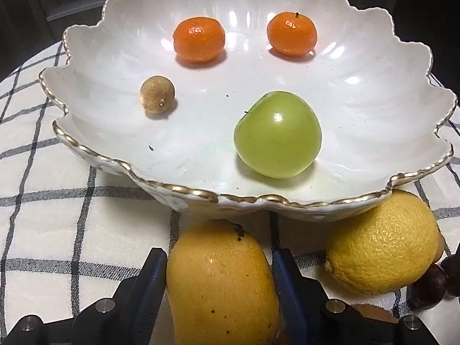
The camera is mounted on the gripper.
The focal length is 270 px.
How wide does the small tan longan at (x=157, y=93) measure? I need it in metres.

Around 0.025 m.

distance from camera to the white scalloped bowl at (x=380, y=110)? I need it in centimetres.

Around 18.1 cm.

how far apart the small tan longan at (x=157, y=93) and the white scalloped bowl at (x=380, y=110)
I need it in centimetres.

Around 16.9 cm.

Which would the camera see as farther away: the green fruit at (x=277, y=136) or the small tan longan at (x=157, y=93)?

The small tan longan.

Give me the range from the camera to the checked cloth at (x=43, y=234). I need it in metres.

Around 0.149 m.

